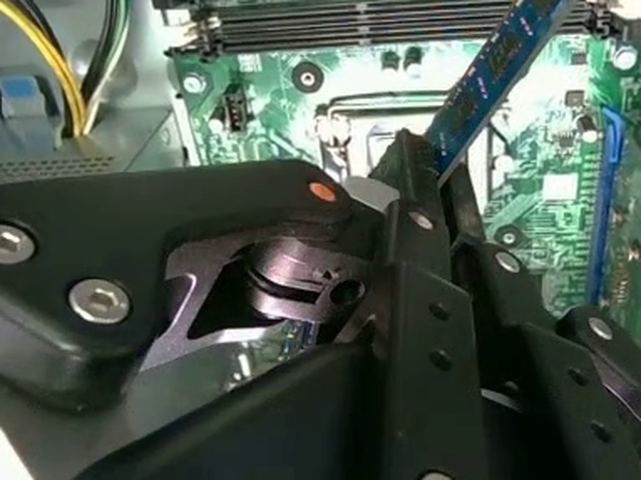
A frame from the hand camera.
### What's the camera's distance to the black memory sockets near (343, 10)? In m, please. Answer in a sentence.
Seen from the camera, the black memory sockets near (343, 10) lie at a depth of 0.224 m.

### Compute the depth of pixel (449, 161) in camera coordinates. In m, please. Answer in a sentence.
The distance from the camera to pixel (449, 161) is 0.152 m.

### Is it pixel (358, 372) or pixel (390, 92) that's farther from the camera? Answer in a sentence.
Comparing how far pixel (358, 372) and pixel (390, 92) are from the camera, the farther is pixel (390, 92).

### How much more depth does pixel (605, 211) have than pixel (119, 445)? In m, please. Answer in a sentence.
Taking pixel (119, 445) as the reference, pixel (605, 211) is farther away by 0.175 m.

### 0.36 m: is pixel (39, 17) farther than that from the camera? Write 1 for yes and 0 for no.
0

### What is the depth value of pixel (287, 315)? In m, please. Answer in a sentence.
The distance between the camera and pixel (287, 315) comes out to 0.117 m.

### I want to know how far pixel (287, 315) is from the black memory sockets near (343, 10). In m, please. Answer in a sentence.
The direct distance between pixel (287, 315) and the black memory sockets near (343, 10) works out to 0.141 m.

